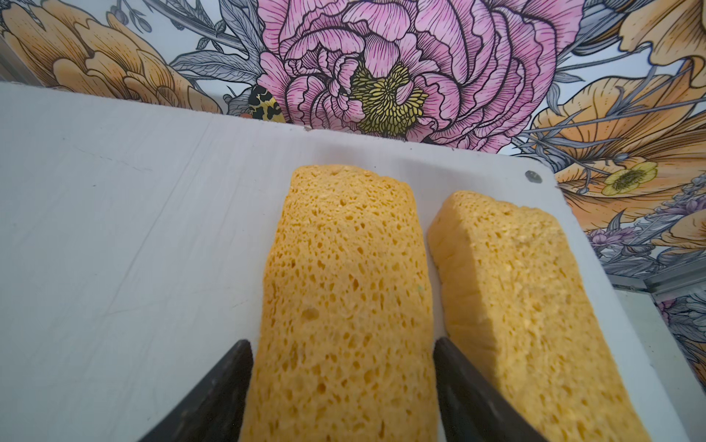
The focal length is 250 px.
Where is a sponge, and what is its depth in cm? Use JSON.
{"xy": [344, 382], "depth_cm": 7.9}
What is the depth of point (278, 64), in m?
0.292
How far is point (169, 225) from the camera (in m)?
0.135
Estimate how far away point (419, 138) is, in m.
0.347
